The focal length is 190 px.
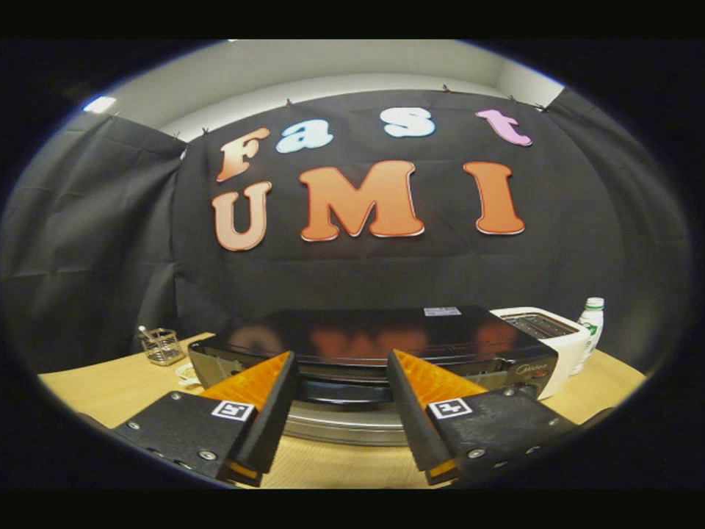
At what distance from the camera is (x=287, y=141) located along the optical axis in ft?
2.484

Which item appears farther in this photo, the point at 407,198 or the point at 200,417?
the point at 407,198

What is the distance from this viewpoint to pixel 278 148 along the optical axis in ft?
2.503

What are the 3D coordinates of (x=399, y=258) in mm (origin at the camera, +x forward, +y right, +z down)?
(723, 191, -28)

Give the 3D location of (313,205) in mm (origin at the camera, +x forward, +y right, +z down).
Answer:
(755, -154, -254)

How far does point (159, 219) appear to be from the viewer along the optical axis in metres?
0.591

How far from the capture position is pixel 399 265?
724 mm

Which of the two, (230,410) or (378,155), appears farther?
(378,155)

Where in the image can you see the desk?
(109,389)

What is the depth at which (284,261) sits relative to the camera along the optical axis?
781 mm

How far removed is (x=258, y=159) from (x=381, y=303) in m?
0.928

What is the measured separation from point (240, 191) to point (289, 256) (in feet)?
1.519

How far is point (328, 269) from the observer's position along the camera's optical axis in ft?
2.500

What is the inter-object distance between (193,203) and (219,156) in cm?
35.2

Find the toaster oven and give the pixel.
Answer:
(374, 345)

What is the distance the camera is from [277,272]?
2.577 feet

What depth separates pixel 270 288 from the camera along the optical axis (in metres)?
0.790

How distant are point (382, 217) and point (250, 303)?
73.4 cm
